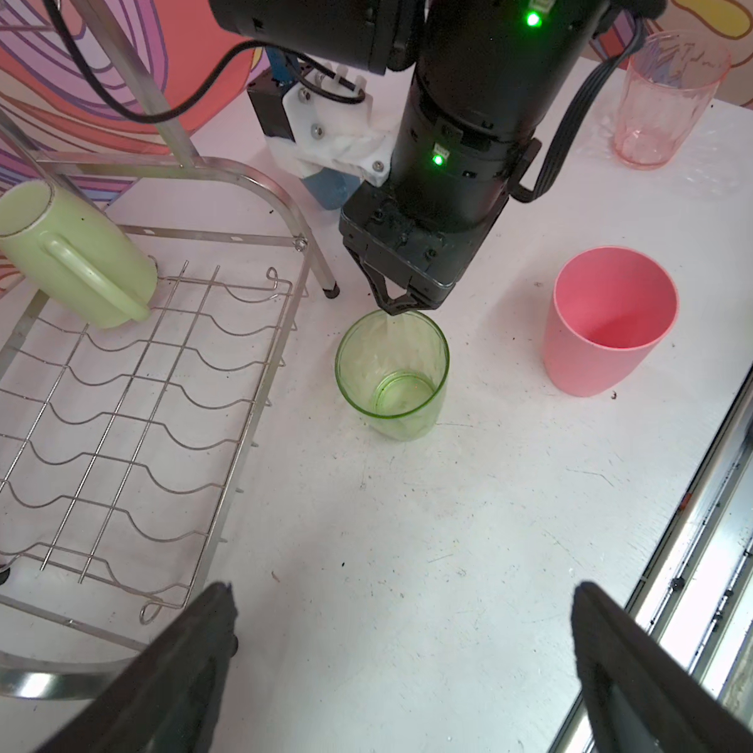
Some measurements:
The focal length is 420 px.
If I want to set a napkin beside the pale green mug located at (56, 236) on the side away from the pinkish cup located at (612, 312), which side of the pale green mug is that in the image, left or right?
left
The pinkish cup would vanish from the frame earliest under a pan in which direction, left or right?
left
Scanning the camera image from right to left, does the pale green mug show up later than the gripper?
yes
